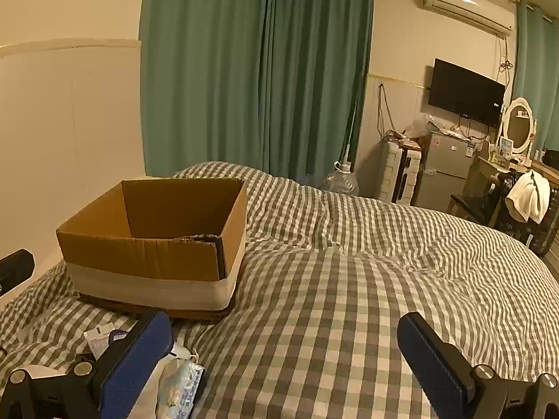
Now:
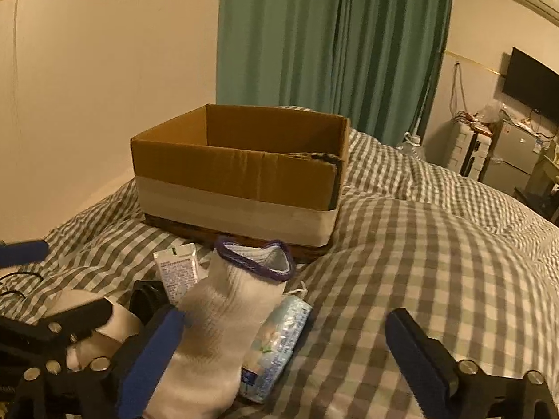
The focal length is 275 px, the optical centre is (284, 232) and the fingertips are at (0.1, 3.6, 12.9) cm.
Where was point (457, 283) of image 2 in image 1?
[350, 341]
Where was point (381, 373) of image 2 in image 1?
out of view
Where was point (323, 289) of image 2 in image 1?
[216, 350]
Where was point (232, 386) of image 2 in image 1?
out of view
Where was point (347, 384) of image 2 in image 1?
out of view
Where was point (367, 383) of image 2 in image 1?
out of view
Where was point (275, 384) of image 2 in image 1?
out of view
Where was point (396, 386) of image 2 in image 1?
out of view
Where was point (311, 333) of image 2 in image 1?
[205, 389]
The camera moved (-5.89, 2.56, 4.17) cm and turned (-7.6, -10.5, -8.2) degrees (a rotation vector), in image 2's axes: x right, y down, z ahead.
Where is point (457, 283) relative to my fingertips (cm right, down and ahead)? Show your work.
Match in image 1: (350, 341)
Lens distortion: too large to triangulate
Estimated depth ~ 15.4 cm
Right of the camera ~ 11.6 cm
Down from the camera ~ 3.4 cm
From the fingertips = (right, down, depth) - fingertips = (11.6, 3.4, 15.4) - (0.1, 3.6, 12.9) = (11.5, -0.2, 2.5) cm
If I closed now, would that point be between the fingertips? no
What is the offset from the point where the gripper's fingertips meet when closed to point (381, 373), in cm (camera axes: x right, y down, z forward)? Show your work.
Match in image 1: out of view, so can't triangulate
Estimated depth ~ 12.3 cm
Right of the camera ~ 5.1 cm
Down from the camera ~ 7.3 cm
From the fingertips = (right, down, depth) - fingertips = (5.1, 7.3, 12.3) - (0.1, 3.6, 12.9) = (5.0, 3.7, -0.6) cm
If I closed now, would that point be between the fingertips? no
